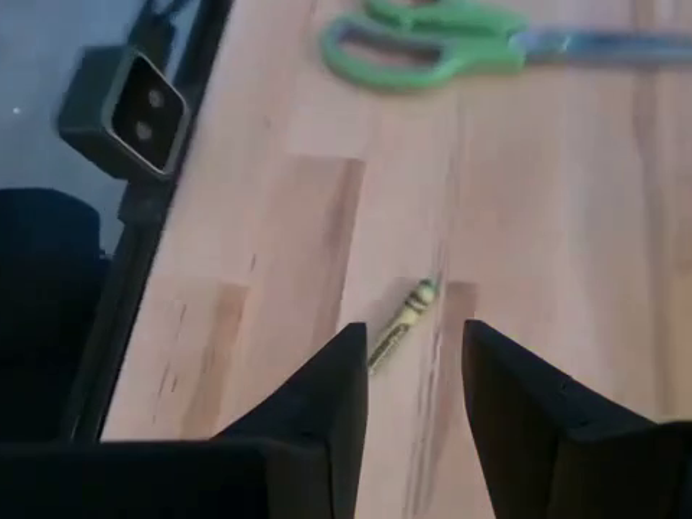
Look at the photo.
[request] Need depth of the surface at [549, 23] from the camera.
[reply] 230 mm
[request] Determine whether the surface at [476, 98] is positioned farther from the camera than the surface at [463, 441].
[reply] yes
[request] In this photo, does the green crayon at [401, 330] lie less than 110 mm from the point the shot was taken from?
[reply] no
